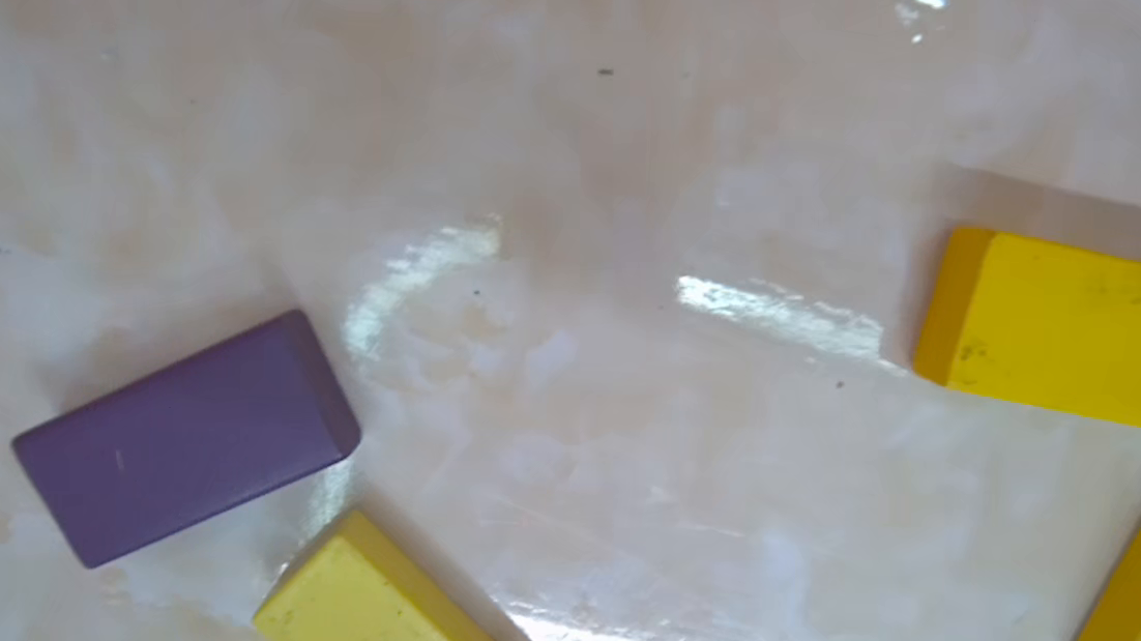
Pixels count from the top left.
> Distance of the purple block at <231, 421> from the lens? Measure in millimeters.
The camera is 137 millimeters from the purple block at <231, 421>.
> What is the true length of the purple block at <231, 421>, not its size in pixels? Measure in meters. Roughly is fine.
Approximately 0.06 meters.
